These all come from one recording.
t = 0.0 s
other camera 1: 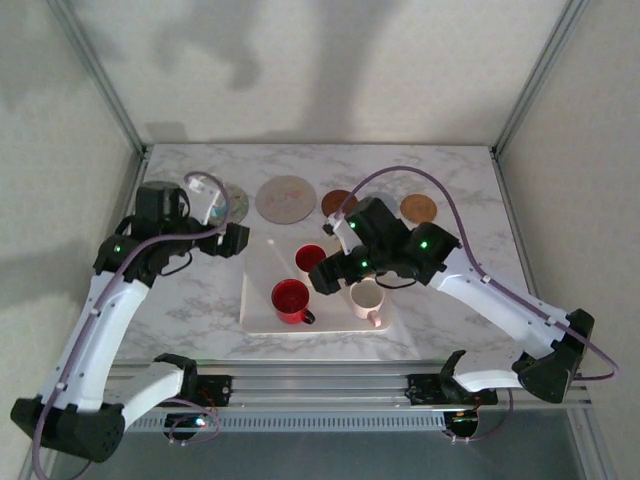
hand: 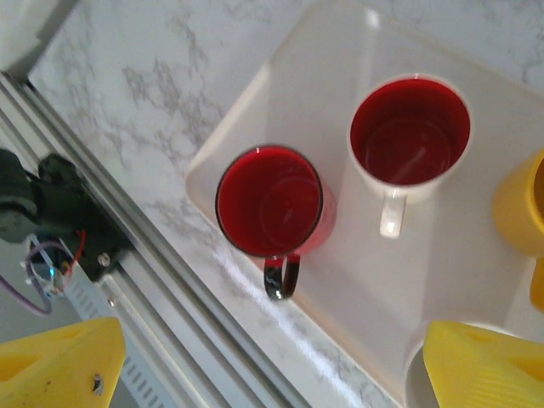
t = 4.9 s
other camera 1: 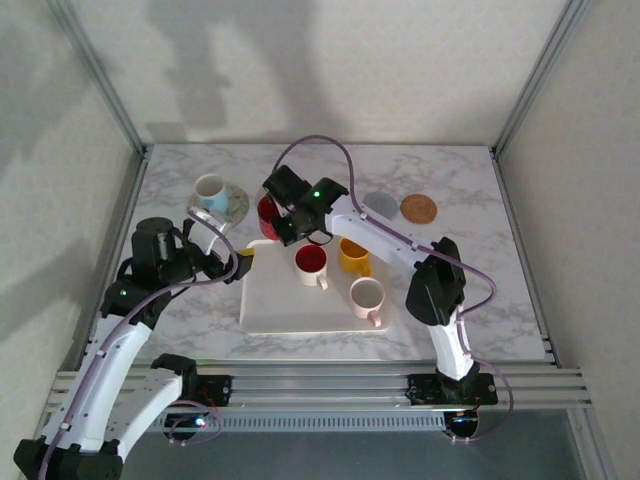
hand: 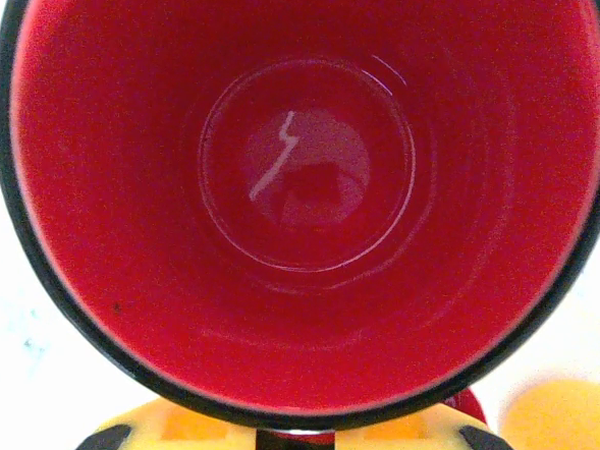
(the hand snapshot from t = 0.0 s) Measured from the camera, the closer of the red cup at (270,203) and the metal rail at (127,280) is the red cup.
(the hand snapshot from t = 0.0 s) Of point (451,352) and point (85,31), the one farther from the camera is point (85,31).
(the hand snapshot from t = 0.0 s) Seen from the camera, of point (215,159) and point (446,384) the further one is point (215,159).
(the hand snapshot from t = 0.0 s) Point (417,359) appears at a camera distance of 0.20 m.
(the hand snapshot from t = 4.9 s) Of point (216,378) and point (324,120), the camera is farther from point (324,120).
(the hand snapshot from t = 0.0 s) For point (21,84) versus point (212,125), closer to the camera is point (212,125).
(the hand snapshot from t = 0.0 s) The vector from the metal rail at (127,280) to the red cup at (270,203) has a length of 0.21 m.
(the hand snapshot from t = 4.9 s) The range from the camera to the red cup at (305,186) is 0.14 m.
